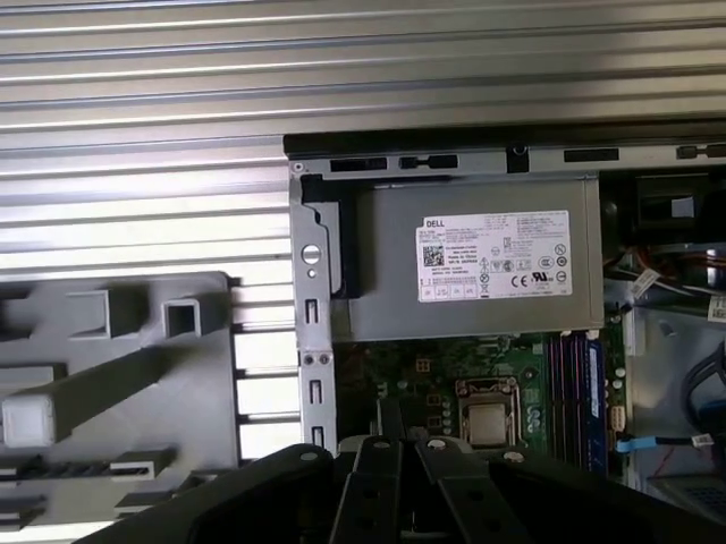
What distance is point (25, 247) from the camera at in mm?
381 millimeters
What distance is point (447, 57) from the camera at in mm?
371 millimeters
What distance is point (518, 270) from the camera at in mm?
226 millimeters
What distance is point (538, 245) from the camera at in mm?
225 millimeters
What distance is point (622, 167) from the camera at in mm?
215 millimeters
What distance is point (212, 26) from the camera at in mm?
373 millimeters
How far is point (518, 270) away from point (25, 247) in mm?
401 millimeters
